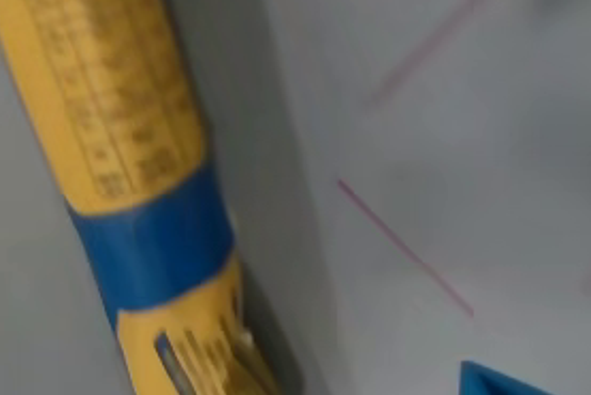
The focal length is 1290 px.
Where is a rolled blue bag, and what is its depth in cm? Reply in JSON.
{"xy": [139, 174], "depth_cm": 24.9}
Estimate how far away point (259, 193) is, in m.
0.285
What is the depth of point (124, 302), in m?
0.265
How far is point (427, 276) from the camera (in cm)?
29.3
